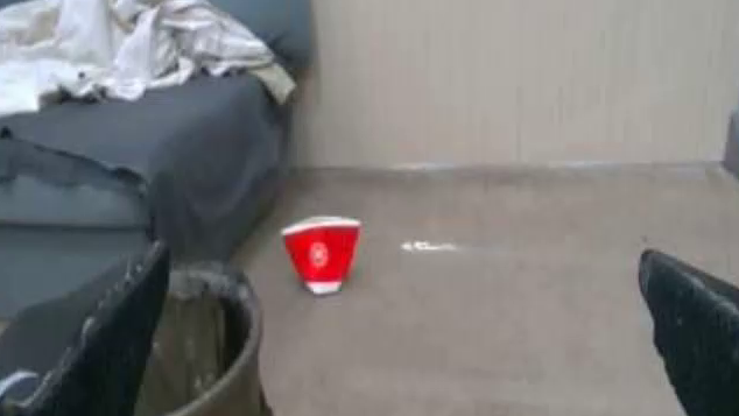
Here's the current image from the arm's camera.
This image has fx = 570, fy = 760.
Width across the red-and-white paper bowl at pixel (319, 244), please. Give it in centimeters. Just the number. 12.3
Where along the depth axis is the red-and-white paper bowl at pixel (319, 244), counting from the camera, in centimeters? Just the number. 111.0
